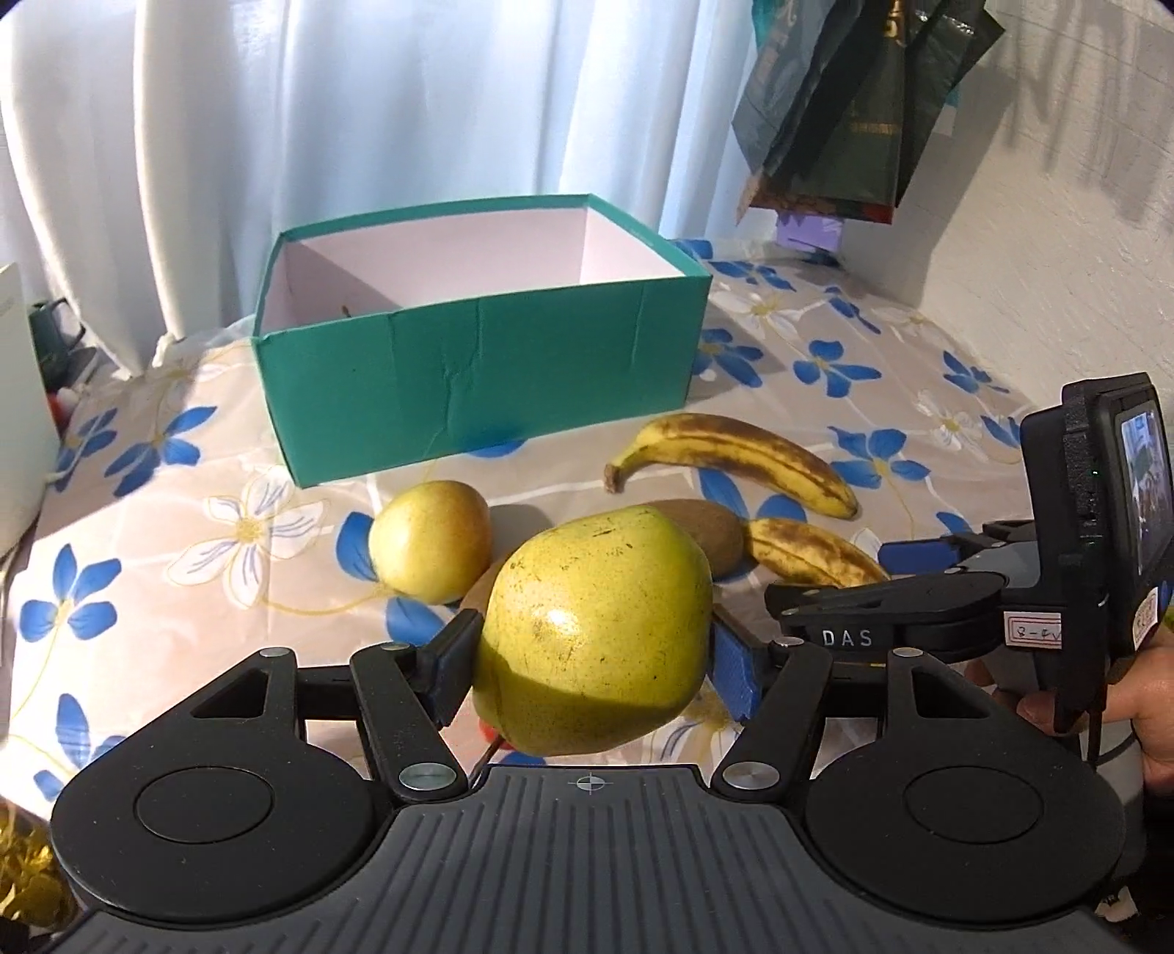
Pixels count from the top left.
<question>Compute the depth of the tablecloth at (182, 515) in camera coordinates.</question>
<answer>11.3 inches</answer>
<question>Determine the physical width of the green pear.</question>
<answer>2.1 inches</answer>
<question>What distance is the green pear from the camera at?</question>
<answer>4.4 inches</answer>
